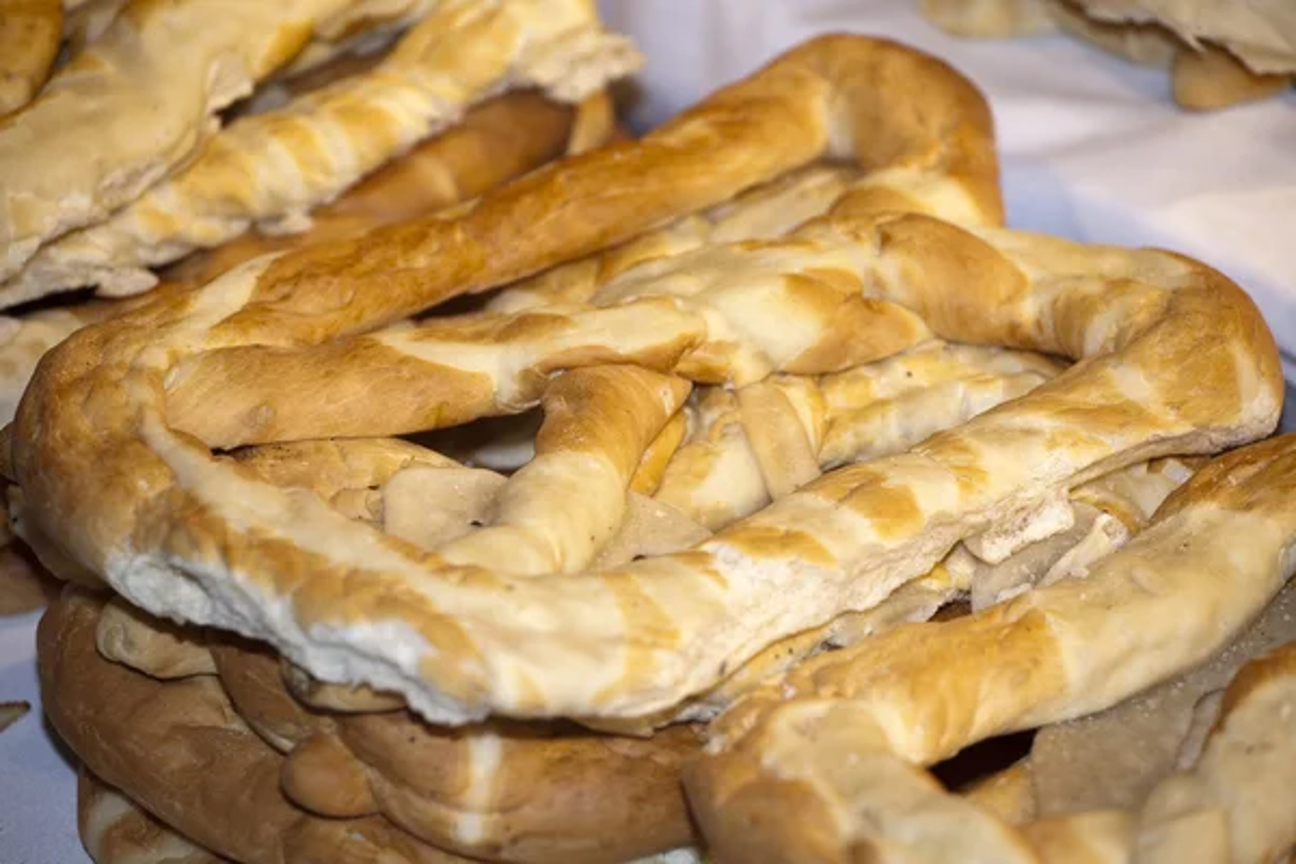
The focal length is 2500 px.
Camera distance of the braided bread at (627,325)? ~56.6 cm
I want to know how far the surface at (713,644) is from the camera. ~48.8 cm
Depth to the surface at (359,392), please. ~55.6 cm
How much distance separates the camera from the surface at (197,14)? ~63.8 cm
